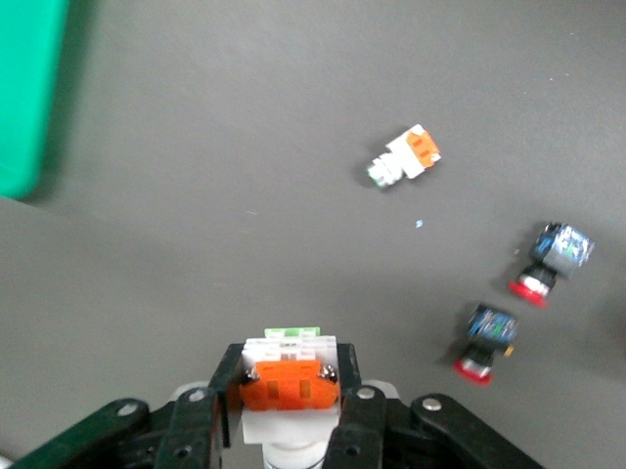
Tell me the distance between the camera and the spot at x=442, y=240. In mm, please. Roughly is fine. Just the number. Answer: 382
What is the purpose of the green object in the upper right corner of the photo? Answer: The green object is in the upper left corner, not the upper right.
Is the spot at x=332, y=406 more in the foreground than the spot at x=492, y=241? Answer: Yes.
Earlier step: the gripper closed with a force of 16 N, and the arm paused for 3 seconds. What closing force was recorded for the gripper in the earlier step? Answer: 16 N
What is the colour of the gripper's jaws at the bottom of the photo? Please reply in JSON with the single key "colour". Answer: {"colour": "black"}
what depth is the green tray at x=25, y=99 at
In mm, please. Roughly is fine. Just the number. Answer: 371
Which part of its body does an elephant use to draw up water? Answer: Its trunk
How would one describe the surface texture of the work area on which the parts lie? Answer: Mostly smooth, with a few small specks
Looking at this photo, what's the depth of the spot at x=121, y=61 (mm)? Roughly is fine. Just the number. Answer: 360
